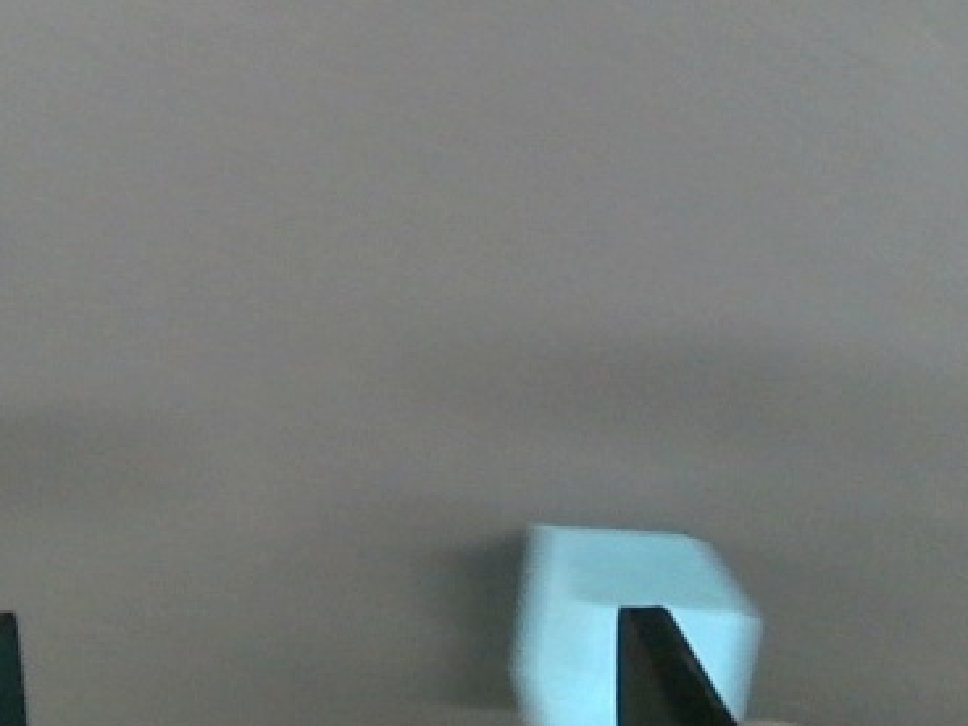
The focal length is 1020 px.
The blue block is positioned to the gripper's right.
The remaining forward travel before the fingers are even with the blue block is 17.3 cm.
